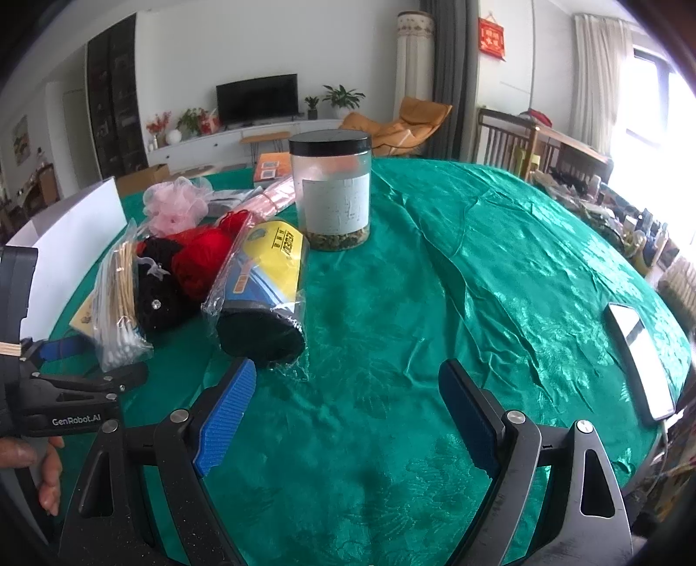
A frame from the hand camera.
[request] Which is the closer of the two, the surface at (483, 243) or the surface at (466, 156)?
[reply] the surface at (483, 243)
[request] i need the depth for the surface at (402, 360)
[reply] 7 inches
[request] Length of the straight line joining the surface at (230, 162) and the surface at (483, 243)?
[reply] 112 inches
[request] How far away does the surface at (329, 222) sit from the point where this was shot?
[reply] 10 inches
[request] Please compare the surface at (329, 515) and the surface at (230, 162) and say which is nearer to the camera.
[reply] the surface at (329, 515)
